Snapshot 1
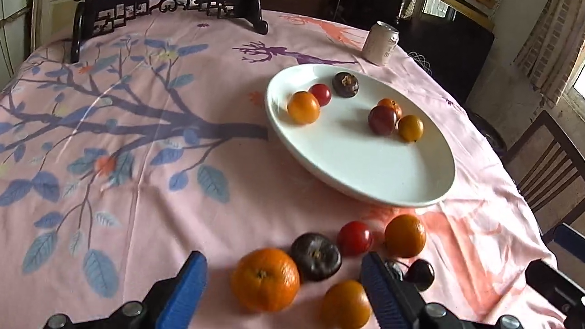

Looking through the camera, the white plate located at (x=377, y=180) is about 11 inches away.
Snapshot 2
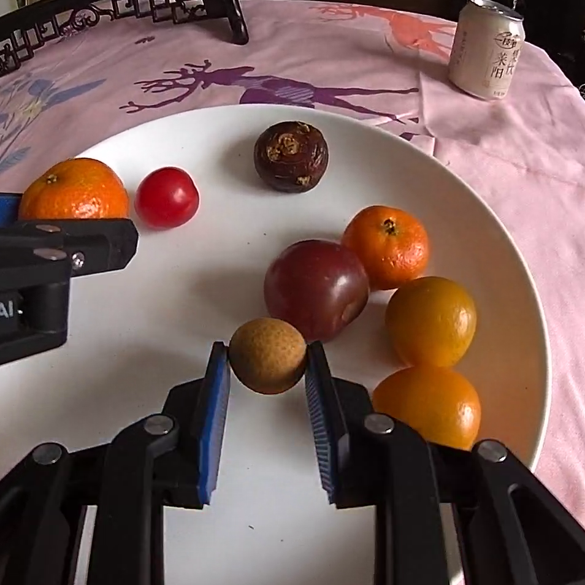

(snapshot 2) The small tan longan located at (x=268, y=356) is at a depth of 4 inches.
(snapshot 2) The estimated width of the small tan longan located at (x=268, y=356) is 1 inch.
